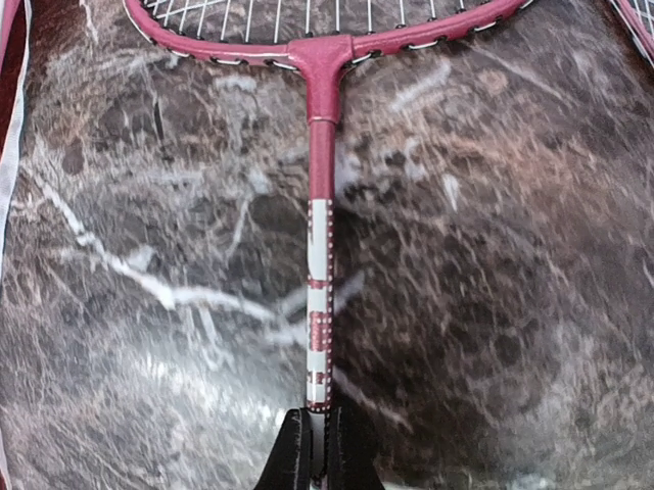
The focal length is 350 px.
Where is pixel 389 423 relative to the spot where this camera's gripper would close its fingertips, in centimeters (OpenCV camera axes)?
(2.1, 0.1, 0.0)

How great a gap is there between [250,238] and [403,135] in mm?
53

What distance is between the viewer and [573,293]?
0.267ft

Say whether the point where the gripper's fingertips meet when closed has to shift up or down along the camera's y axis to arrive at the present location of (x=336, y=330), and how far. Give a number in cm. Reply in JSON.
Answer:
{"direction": "up", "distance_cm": 2.8}

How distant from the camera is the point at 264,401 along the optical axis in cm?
10.2

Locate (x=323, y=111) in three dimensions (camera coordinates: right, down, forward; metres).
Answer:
(0.002, -0.035, 0.086)

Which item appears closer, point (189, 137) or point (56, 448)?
point (189, 137)

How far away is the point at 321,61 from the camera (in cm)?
8.6

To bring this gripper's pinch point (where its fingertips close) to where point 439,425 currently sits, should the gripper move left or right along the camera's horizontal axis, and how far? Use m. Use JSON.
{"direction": "right", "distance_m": 0.036}

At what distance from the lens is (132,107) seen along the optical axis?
113mm

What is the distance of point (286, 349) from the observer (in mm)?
100

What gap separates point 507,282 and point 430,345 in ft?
0.091

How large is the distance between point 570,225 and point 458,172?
0.122ft

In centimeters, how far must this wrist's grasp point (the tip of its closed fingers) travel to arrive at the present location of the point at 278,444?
2.4

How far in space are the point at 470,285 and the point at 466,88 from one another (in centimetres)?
5.6

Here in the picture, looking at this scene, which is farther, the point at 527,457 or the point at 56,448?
the point at 56,448

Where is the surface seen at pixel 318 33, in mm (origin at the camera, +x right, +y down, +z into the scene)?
(0, -67, 97)

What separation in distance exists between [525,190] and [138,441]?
0.543 feet

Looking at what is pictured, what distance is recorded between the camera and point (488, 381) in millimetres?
87

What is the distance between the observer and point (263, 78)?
101mm

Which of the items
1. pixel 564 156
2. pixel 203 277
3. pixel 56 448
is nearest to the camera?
pixel 564 156

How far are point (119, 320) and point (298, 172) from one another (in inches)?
3.40

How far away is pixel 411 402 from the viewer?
0.092 m

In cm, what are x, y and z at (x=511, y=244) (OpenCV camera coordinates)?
(5.3, 0.0, 8.6)

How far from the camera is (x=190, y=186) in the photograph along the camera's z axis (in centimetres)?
10.7

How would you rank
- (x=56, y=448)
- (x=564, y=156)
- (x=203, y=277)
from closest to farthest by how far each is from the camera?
(x=564, y=156), (x=203, y=277), (x=56, y=448)

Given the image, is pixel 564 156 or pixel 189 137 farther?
pixel 189 137
